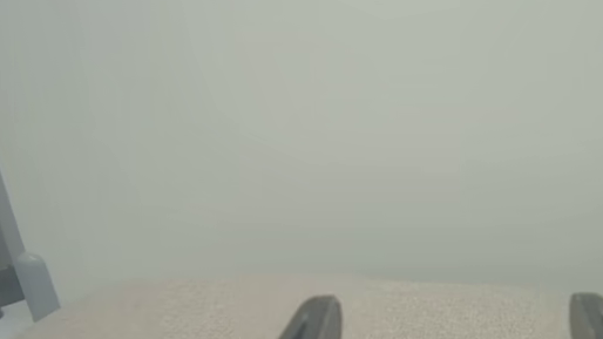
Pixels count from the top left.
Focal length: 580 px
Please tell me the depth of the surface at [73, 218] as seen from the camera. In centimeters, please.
90.0 cm or so.
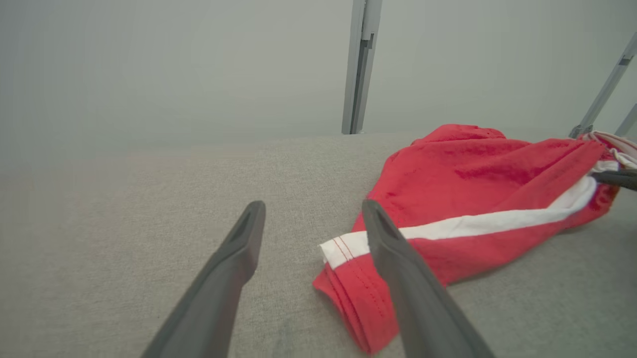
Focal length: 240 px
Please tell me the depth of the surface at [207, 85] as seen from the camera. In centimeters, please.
59.0 cm or so.
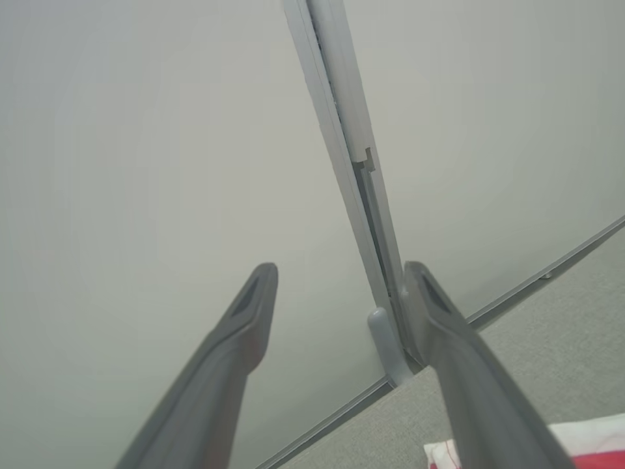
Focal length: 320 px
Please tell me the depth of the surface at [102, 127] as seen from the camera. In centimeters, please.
36.7 cm or so.
